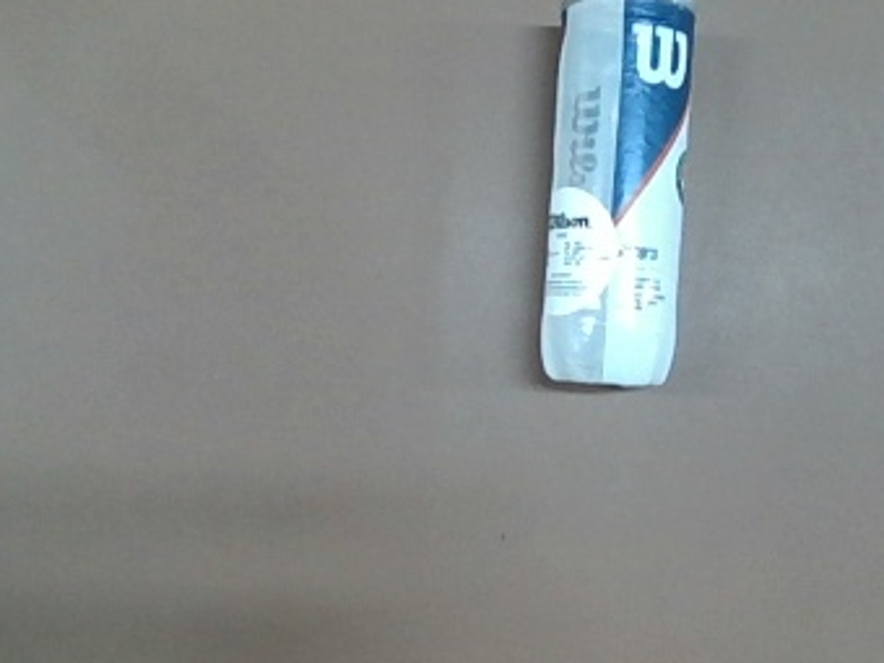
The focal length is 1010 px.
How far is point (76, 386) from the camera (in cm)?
59.6
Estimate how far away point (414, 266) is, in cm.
60.0
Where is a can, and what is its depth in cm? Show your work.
Pixel: (627, 35)
Opposite edges: (551, 180), (683, 189)
Size in the image = sqrt((683 - 551)^2 + (189 - 180)^2) = 132 px
Physical size: about 7.2 cm
Depth = focal length * physical size / size in the image = 1010 * 7.2 / 132 = 55.1 cm
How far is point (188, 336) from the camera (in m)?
0.596
